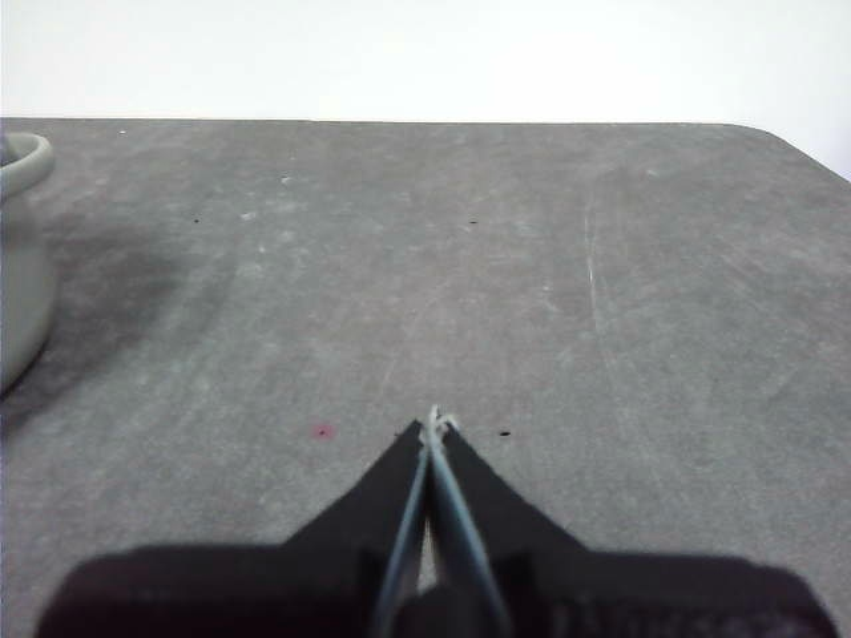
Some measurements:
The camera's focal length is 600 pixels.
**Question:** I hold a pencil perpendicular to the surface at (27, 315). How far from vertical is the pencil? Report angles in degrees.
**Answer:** approximately 85°

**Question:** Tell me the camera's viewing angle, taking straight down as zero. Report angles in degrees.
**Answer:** approximately 55°

